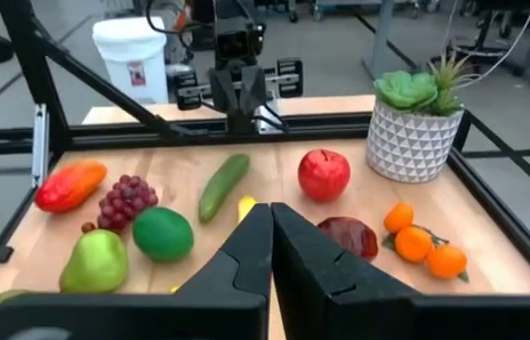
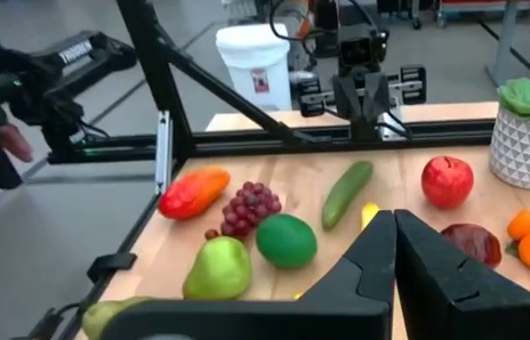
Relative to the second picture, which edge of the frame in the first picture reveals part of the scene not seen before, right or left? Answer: Right.
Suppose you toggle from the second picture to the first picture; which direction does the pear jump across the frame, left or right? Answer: Left.
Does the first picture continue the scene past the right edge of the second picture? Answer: Yes.
